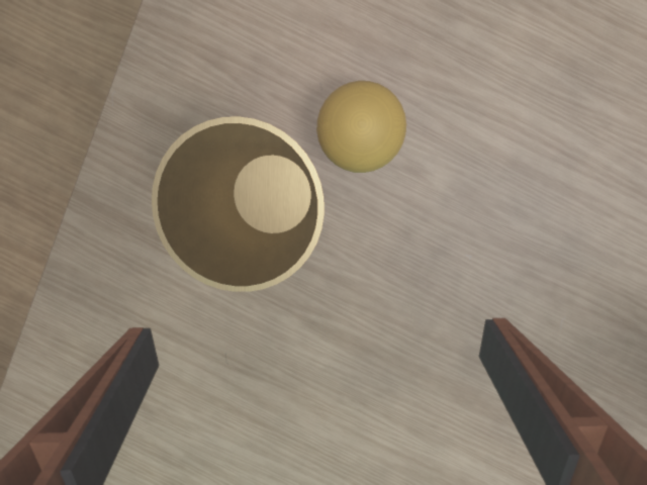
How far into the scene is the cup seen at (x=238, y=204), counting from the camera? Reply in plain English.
Estimated at 0.31 meters.
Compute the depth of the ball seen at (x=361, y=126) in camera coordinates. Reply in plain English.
Approximately 0.24 meters.
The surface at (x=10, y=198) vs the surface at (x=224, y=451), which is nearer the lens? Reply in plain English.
Should be the surface at (x=224, y=451).
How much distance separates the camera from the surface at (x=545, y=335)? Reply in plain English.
It's roughly 0.32 meters from the lens.
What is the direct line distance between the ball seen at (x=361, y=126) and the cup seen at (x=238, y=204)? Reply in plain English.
That's roughly 0.11 meters.
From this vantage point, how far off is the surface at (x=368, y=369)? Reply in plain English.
About 0.33 meters.
